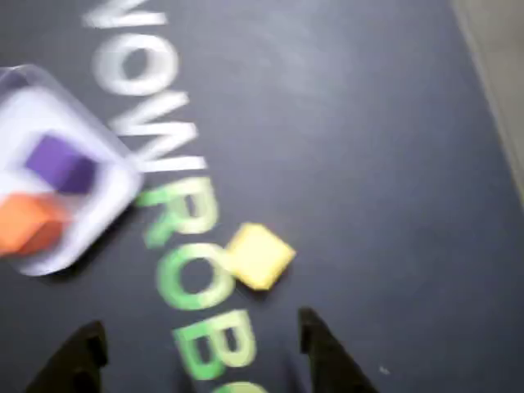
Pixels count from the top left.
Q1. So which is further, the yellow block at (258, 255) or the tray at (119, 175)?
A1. The tray.

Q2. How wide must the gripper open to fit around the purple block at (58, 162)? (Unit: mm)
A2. About 25 millimeters.

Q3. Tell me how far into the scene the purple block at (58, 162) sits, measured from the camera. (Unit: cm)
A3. About 16.1 centimeters.

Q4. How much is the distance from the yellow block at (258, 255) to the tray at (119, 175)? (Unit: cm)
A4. About 10.2 centimeters.

